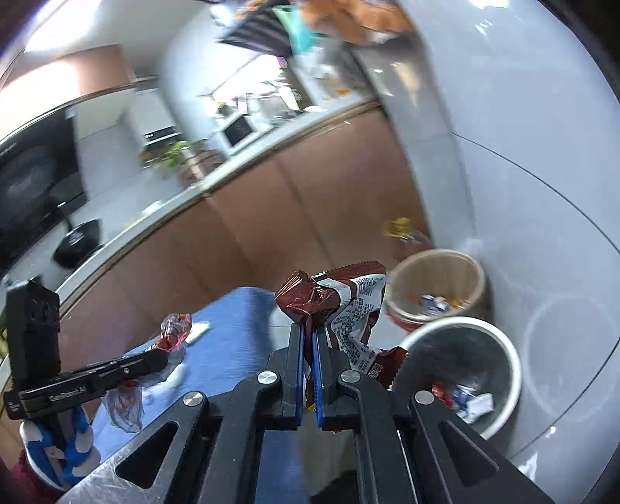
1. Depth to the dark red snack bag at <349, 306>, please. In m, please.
~0.137 m
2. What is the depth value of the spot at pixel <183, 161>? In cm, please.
~131.4 cm
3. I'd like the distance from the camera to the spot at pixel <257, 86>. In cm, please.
~119.2 cm
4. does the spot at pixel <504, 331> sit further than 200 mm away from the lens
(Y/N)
Y
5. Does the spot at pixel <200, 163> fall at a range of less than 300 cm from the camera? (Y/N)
Y
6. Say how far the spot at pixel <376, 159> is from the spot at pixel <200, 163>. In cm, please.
~111.0 cm
